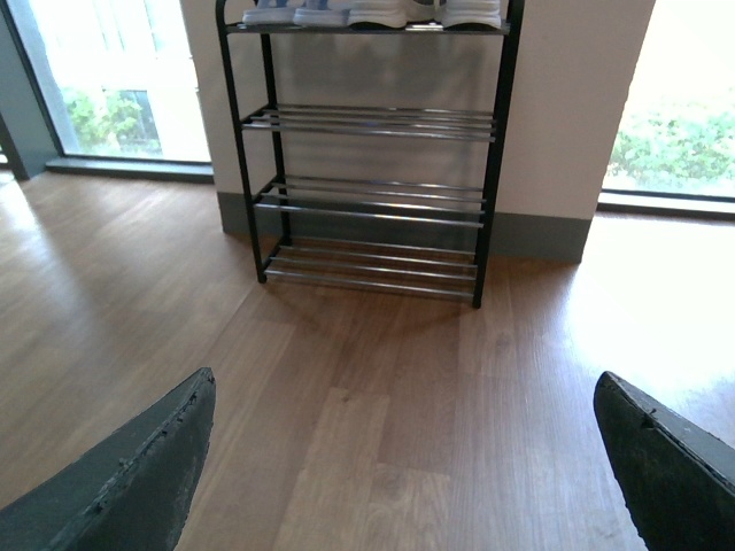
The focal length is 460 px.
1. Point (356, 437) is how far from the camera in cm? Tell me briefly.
Somewhere near 73.0 cm.
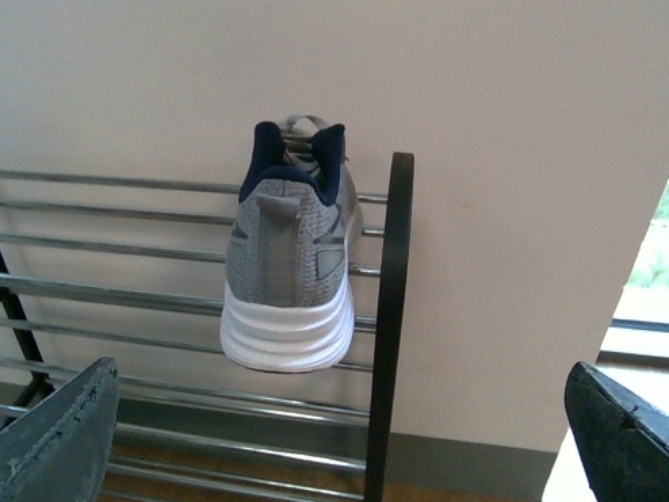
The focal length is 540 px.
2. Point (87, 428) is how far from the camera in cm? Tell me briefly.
Somewhere near 8.2 cm.
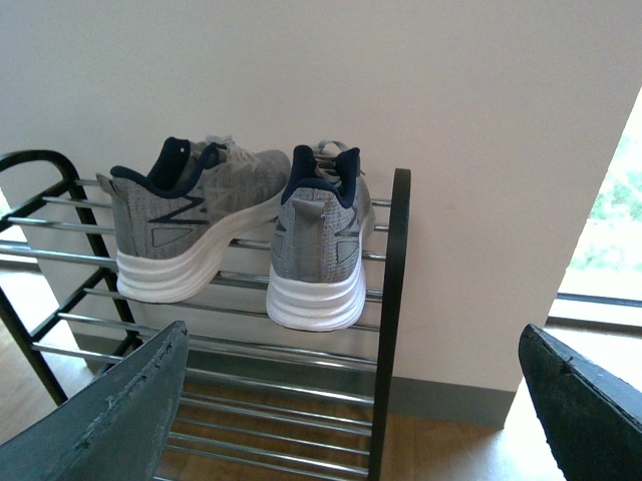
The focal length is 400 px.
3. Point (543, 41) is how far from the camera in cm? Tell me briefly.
Somewhere near 43.9 cm.
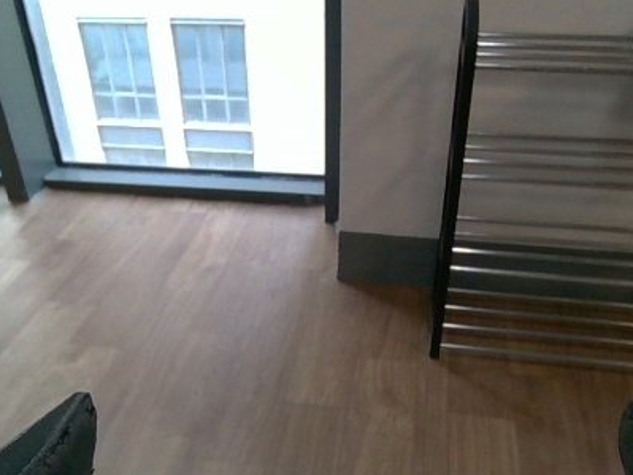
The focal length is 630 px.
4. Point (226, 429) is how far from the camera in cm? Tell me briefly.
Somewhere near 91.2 cm.
